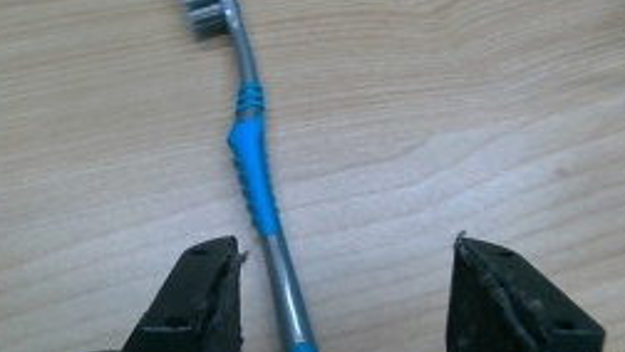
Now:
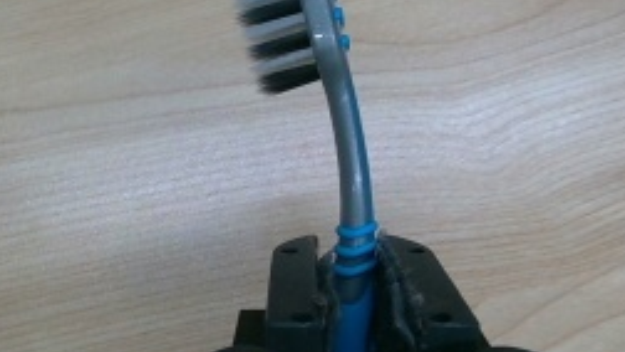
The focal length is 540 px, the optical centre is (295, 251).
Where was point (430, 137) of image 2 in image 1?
[381, 14]
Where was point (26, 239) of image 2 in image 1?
[24, 97]
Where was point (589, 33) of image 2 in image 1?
out of view
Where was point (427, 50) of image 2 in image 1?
out of view
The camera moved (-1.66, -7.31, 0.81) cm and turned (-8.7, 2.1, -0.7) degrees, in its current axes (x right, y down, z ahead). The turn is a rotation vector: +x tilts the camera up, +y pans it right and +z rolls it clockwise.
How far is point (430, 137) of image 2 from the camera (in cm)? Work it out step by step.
Match in image 1: (381, 14)
Lens distortion: small
Without the rotation = (381, 14) rotated by (8.7, -2.1, 0.7) degrees = (371, -89)
Disparity in y = -89 - 137 = -226 px
Pixels from centre = -89 - 251 = -340 px
Depth = (focal length · move down - pixels from centre · move ahead) / disparity = (540 · (-7.31) - (-340) · 0.81) / (-226) = (-3947.4 - (-275.4)) / (-226) = -3672 / (-226) = 16.2 cm
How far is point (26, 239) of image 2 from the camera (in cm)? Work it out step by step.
Match in image 1: (24, 97)
Lens distortion: small
Without the rotation = (24, 97) rotated by (8.7, -2.1, 0.7) degrees = (-16, -4)
Disparity in y = -4 - 239 = -243 px
Pixels from centre = -4 - 251 = -255 px
Depth = (focal length · move down - pixels from centre · move ahead) / disparity = (540 · (-7.31) - (-255) · 0.81) / (-243) = (-3947.4 - (-206.55)) / (-243) = -3740.85 / (-243) = 15.4 cm
